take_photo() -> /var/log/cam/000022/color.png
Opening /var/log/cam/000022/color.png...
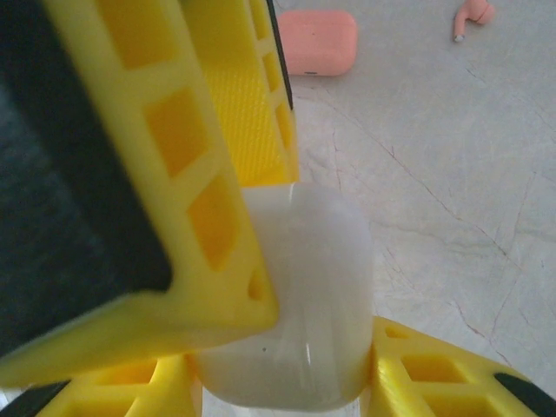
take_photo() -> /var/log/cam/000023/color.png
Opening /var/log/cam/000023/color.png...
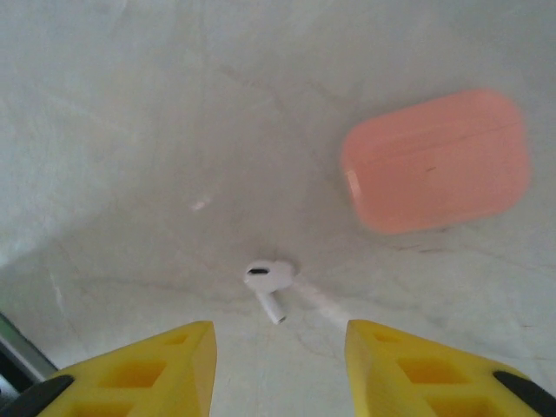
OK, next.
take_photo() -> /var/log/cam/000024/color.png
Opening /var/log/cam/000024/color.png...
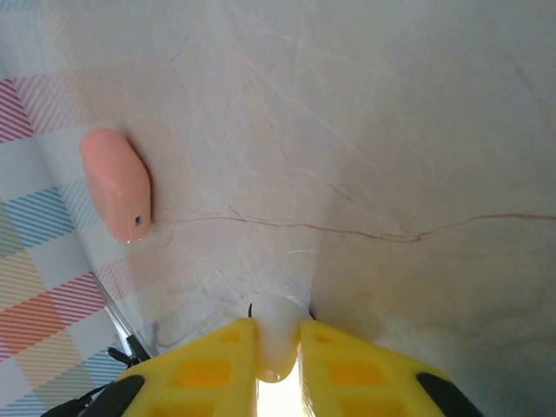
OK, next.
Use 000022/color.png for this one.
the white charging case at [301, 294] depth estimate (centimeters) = 6.1
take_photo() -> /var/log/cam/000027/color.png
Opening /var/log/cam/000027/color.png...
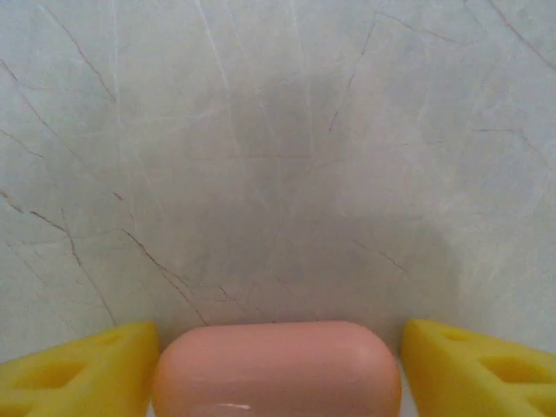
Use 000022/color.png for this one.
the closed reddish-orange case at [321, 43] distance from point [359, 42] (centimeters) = 3.6
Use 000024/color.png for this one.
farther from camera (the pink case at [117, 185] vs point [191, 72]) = pink case at [117, 185]
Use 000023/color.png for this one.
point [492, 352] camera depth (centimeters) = 14.3
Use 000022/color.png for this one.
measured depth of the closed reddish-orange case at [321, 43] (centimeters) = 23.2
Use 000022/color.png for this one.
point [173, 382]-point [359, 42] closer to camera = point [173, 382]
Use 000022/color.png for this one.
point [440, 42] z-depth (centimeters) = 24.2
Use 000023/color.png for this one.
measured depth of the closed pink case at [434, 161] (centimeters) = 11.6
